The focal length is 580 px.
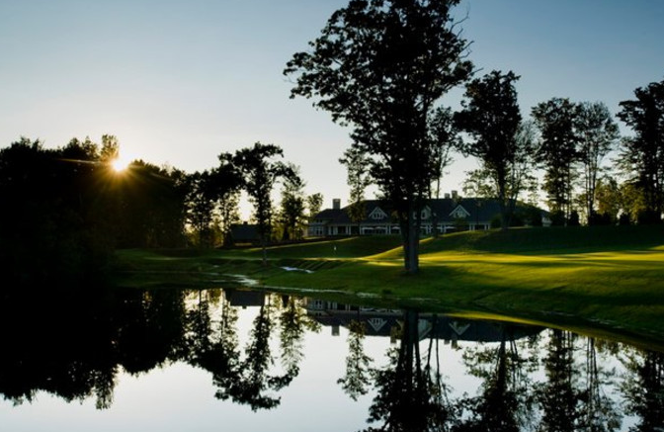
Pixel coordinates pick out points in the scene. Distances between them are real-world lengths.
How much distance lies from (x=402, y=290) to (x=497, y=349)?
70.0ft

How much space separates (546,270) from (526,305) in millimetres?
8169

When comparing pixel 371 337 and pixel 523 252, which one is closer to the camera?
pixel 371 337

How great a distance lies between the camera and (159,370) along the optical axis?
2193 centimetres

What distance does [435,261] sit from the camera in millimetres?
57659

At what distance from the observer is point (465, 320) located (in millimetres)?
31779

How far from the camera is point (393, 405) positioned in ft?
54.7

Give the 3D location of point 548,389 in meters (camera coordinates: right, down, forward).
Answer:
(6.62, 5.31, 17.75)

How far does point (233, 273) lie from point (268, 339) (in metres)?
50.5

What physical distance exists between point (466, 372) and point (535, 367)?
2.48 metres

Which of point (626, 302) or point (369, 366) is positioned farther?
point (626, 302)

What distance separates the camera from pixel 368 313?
37.1 metres

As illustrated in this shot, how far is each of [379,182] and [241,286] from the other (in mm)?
21459

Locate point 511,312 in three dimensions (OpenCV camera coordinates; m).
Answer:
(10.44, 5.64, 33.87)

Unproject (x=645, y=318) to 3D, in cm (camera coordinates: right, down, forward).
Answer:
(1486, 487, 2758)

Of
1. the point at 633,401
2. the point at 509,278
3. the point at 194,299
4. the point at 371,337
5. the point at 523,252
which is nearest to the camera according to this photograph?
the point at 633,401

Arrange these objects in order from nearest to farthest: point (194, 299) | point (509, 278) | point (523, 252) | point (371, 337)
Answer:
point (371, 337) → point (509, 278) → point (194, 299) → point (523, 252)

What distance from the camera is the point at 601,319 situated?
1157 inches

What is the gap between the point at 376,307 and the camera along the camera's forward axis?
39339 mm

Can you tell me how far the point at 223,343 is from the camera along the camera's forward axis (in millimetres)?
28154

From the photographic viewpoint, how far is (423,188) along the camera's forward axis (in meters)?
46.6

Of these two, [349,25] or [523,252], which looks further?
[523,252]

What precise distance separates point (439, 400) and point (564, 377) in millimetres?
5093
